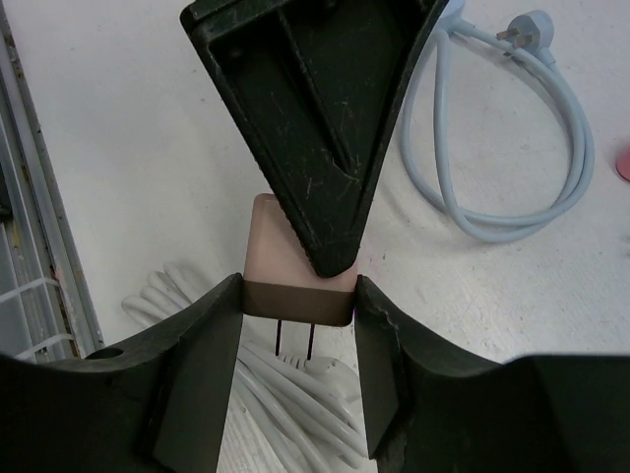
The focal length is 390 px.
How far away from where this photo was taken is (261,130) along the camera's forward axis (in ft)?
0.37

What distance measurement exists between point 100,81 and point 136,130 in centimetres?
6.8

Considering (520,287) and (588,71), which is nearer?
(520,287)

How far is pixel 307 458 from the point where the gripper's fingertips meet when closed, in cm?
12.0

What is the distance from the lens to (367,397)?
0.352 feet

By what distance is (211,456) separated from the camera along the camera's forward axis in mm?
103

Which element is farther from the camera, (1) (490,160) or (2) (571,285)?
(1) (490,160)

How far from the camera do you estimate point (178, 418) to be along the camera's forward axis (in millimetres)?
78

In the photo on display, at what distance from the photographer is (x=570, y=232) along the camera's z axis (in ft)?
0.94

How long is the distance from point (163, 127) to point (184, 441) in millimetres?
296

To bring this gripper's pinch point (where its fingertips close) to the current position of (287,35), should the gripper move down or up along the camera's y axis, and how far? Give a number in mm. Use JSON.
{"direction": "up", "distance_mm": 73}

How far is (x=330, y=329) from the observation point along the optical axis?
26.3 cm

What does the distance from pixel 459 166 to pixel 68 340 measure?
12.41 inches

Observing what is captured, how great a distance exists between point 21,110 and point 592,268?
47.8cm

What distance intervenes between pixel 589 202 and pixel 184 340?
0.32 m

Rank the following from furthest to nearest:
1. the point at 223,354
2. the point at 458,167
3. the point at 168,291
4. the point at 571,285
the point at 458,167 > the point at 571,285 > the point at 168,291 > the point at 223,354

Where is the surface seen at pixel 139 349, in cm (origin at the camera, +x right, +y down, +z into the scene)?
(-3.6, 2.2, 7.9)

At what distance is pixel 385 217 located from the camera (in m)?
0.29

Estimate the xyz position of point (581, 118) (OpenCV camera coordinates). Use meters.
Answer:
(0.216, -0.100, 0.309)

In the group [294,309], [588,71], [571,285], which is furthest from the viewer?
[588,71]

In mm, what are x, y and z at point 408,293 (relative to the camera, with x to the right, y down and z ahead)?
(65, 36, 271)

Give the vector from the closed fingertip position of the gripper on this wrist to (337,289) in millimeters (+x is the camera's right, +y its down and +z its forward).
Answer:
(14, 0, -16)

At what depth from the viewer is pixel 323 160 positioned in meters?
0.12

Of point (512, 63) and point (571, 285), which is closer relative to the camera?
point (571, 285)

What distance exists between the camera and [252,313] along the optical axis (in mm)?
138

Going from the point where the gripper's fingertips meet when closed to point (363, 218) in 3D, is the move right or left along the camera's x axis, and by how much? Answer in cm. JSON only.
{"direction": "right", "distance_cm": 2.2}

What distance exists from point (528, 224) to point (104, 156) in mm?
334
